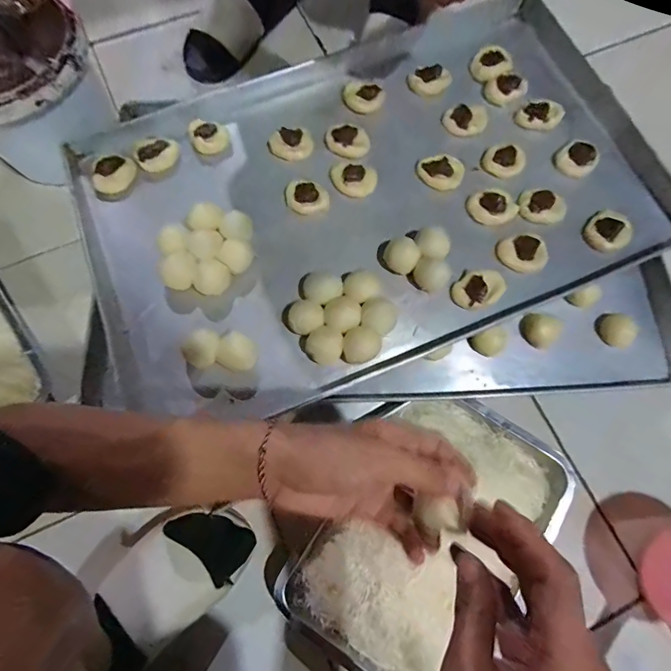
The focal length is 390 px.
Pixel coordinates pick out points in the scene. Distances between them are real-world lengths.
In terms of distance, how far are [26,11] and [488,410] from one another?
2.853 feet

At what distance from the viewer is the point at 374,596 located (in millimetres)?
414

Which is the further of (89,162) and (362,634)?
(89,162)

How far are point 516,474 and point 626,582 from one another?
205 millimetres

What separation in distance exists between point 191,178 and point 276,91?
17.5cm

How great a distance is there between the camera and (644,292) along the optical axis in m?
0.50

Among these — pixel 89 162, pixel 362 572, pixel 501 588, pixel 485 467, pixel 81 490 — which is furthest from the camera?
pixel 89 162

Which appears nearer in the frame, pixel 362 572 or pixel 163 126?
pixel 362 572

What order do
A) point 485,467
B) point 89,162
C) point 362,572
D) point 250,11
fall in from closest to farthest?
point 362,572 → point 485,467 → point 89,162 → point 250,11

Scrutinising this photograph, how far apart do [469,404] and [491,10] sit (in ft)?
1.90

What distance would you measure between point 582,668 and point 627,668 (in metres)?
0.47

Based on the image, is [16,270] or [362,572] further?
[16,270]

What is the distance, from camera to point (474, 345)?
47.4 centimetres

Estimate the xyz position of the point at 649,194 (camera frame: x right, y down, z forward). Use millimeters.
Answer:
(418, -187, 512)

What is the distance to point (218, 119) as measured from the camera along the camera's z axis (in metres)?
0.55

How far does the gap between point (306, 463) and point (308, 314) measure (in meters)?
0.24

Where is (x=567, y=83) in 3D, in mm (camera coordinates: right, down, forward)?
(335, -361, 562)

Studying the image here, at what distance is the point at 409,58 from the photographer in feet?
1.90

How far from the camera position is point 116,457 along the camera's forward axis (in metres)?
0.25

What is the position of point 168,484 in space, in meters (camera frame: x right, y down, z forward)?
(-0.111, 0.100, 0.258)

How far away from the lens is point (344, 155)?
52.9 centimetres

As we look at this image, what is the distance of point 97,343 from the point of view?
1.463ft

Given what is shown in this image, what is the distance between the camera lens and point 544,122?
53.9 cm
